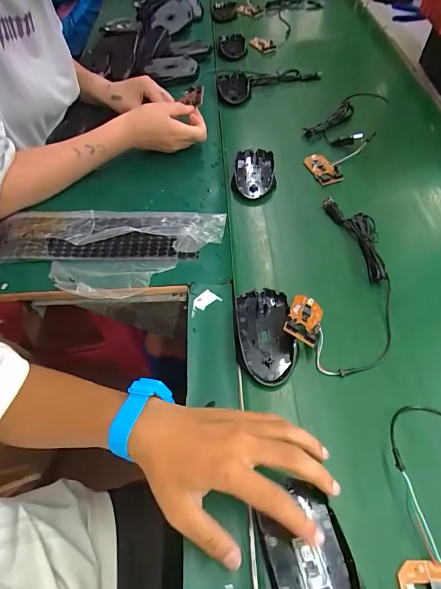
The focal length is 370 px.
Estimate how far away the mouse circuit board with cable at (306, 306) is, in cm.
43.4
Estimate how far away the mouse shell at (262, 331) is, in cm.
40.1
